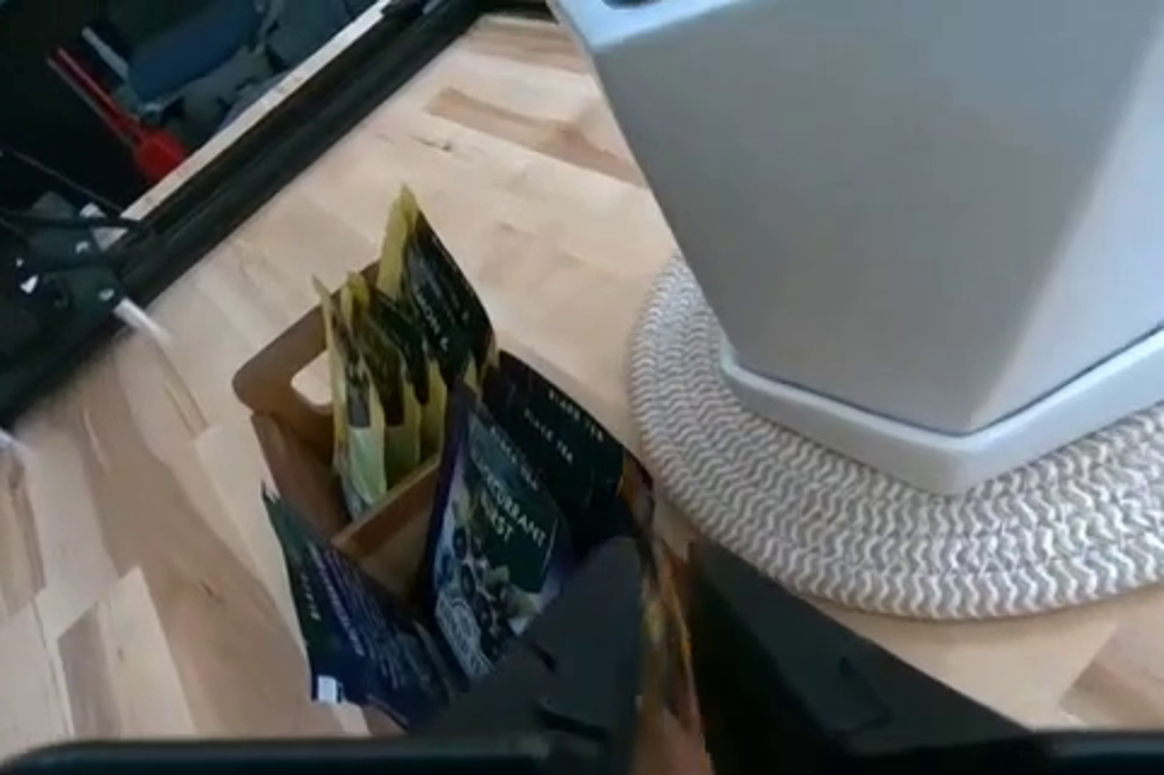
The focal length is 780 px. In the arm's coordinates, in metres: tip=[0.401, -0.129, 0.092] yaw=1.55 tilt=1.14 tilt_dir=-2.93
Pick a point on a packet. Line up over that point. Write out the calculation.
Packet: at (496, 551)
Spot straight below the gripper: (839, 769)
Error right in the picture: about -0.059 m
Error up in the picture: about 0.042 m
Picture right, in the arm's axes = (cos(yaw), sin(yaw)) = (cos(1.55), sin(1.55)) = (0.021, 1.000)
Picture up, in the arm's axes = (-sin(yaw), cos(yaw)) = (-1.000, 0.021)
Move = error right * picture right + error up * picture up = -0.059 * (0.021, 1.000) + 0.042 * (-1.000, 0.021) = (-0.043, -0.058) m
New position = tip + move = (0.401, -0.129) + (-0.043, -0.058) = (0.358, -0.187) m
Length of the move = sqrt((-0.043)^2 + (-0.058)^2) = 0.072 m
Lined up before the move (within 0.02 m)? 0.072 >= 0.02, so no
